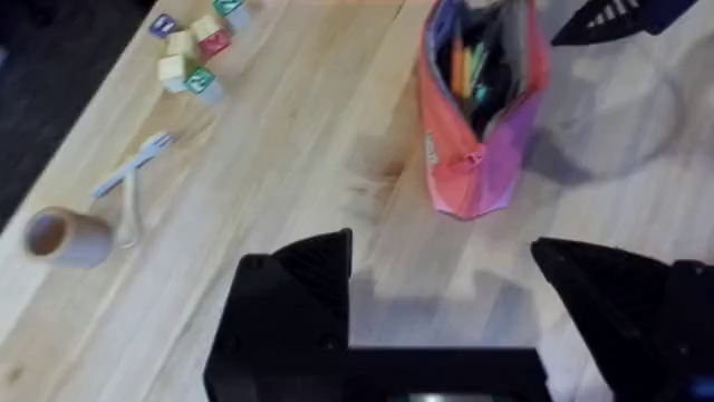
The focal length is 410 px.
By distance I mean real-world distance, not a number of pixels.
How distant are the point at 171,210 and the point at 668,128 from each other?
536 millimetres

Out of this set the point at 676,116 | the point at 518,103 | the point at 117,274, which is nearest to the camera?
the point at 518,103

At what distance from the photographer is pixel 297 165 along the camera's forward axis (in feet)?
1.519

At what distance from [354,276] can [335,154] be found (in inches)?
5.38

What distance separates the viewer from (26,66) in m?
1.783

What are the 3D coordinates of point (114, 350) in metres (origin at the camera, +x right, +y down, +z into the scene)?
(-0.272, 0.164, 0.463)

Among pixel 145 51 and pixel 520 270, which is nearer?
pixel 520 270

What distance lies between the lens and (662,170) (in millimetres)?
387

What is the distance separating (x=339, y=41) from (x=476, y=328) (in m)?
0.353

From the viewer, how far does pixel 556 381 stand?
37.0 centimetres

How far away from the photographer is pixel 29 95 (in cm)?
174.5

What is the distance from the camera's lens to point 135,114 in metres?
0.523

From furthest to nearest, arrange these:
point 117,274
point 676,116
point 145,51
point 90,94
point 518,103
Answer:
1. point 90,94
2. point 145,51
3. point 117,274
4. point 676,116
5. point 518,103

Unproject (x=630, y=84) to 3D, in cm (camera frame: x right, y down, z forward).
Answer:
(27.8, -12.2, 40.8)

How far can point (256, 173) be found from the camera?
1.548 feet

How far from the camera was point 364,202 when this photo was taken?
43.9cm

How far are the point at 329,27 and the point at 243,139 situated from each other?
169 mm

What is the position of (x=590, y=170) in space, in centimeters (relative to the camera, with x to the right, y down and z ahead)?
(23.3, -3.5, 40.0)

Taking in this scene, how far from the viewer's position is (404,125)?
0.447 meters

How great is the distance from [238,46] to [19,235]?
0.370 meters

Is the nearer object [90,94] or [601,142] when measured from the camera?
[601,142]

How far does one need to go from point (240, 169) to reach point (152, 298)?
179 millimetres
